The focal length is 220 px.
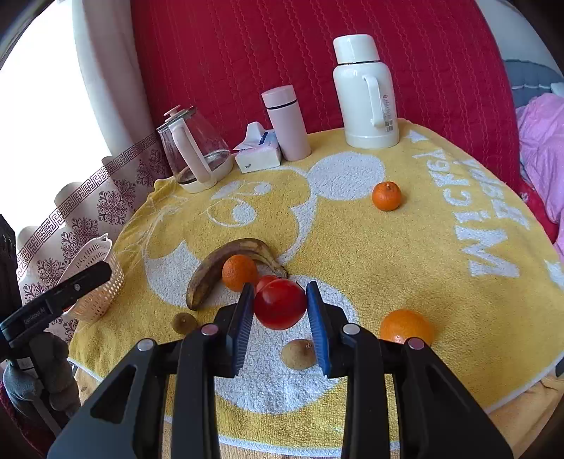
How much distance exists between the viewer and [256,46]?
2.000 feet

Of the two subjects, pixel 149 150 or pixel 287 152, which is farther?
pixel 149 150

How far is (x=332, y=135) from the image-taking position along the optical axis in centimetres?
48.8

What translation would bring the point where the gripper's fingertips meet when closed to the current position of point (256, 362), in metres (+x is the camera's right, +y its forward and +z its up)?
(-0.023, 0.039, -0.079)

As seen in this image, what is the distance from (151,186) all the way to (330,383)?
94.7 cm

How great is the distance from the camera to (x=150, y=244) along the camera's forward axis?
363mm

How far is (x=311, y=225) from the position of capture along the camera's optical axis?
0.924 feet

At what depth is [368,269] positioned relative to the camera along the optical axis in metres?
0.207

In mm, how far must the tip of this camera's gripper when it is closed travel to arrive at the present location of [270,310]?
22

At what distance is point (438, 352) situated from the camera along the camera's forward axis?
121 mm

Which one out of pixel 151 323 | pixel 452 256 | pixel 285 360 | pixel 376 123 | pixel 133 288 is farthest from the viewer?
pixel 376 123

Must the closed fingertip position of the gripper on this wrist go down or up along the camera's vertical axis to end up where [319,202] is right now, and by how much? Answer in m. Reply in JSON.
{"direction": "up", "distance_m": 0.080}

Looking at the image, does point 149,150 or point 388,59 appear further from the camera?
point 149,150

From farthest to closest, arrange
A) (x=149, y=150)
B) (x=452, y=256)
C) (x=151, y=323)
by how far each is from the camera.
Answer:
(x=149, y=150) → (x=151, y=323) → (x=452, y=256)

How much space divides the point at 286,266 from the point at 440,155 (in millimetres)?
356

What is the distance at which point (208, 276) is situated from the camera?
0.792ft

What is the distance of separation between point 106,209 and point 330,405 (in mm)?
829

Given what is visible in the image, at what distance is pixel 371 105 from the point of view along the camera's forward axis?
13.06 inches

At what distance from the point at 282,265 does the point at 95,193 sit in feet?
2.382

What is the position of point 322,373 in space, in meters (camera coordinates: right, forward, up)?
(0.033, 0.146, -0.113)

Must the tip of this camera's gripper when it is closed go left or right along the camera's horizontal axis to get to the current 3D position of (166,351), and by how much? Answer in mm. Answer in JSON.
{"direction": "left", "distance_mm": 47}

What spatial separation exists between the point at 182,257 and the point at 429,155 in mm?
476

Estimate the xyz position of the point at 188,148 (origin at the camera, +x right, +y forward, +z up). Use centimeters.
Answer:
(-17.6, 36.9, 16.1)

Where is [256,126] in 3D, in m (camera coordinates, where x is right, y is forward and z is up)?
(-0.059, 0.485, 0.259)

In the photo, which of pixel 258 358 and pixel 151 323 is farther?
pixel 151 323

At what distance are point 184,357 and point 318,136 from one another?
545 mm

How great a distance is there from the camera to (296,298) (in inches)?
4.43
